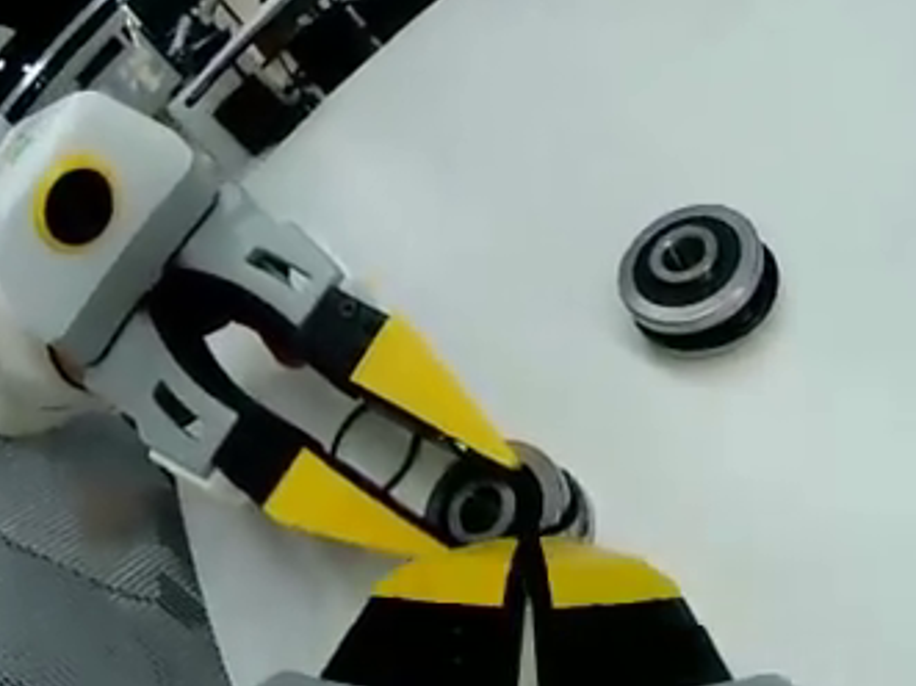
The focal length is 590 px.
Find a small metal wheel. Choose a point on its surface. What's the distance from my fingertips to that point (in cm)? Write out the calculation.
Where the fingertips would meet: at (525, 535), depth ≈ 12.5 cm
Small metal wheel: at (698, 277), depth ≈ 14.6 cm
Ahead = object depth − fingertip depth = 14.6 − 12.5 = 2.1 cm
Right of the fingertips ≈ 4.5 cm
Down from the fingertips ≈ -5.9 cm
Distance = √(ahead² + right² + down²) = √(2.1² + 4.5² + (-5.9)²) = 7.7 cm
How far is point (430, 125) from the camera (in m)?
0.363
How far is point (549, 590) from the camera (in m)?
0.085
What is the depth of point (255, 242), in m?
0.169
